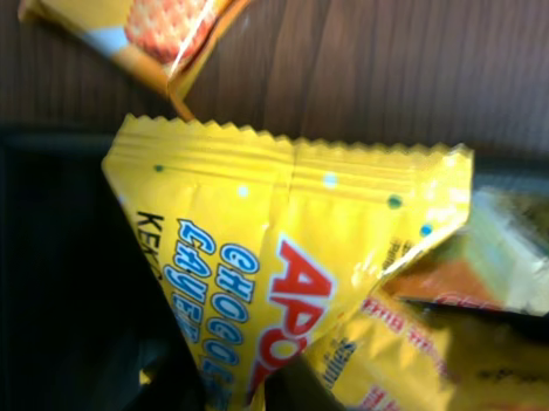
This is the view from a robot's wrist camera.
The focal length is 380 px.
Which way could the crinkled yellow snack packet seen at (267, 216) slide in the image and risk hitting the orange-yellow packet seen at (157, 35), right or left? left
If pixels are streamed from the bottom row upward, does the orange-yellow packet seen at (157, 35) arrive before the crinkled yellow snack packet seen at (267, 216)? no
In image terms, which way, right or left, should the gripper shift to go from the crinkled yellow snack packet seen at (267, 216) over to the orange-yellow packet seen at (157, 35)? left
